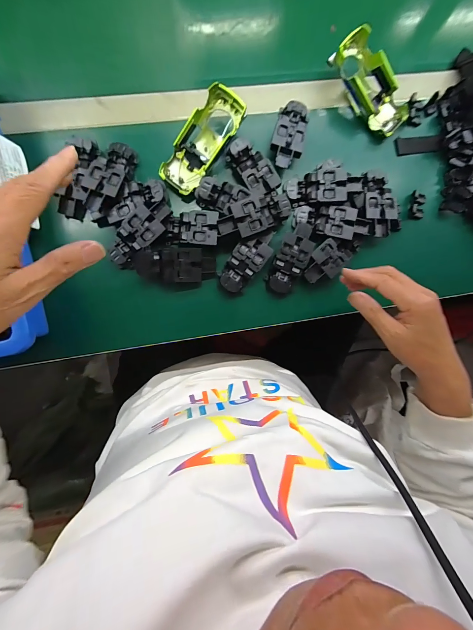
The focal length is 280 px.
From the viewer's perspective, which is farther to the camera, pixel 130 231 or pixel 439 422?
pixel 130 231

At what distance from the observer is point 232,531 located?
0.504ft

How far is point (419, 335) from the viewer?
0.284 m

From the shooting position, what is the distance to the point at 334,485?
20.8cm

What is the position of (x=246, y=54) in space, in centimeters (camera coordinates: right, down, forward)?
(1.4, -37.2, 40.2)

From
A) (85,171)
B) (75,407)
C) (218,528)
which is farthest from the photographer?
(75,407)

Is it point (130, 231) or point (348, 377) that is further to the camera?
point (348, 377)

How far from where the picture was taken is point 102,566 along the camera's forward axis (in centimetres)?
14.4

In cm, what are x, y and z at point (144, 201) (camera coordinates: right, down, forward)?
(-11.8, -14.5, 36.1)

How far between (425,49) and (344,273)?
78.8 centimetres

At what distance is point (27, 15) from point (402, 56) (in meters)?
0.822

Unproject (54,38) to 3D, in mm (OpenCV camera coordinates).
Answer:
(-275, -417, 425)

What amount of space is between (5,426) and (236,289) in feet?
3.197

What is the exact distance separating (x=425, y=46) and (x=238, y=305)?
849 millimetres

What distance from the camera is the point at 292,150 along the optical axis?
1.232 ft

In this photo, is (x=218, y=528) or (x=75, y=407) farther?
(x=75, y=407)

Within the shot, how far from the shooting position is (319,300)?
0.408 metres

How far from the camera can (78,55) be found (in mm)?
443

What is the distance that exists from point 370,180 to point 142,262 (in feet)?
1.102

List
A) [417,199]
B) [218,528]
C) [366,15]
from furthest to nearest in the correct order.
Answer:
[366,15] → [417,199] → [218,528]

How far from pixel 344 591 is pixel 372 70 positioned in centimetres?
55.2

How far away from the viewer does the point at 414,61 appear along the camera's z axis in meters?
0.718

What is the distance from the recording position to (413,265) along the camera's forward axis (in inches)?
21.29
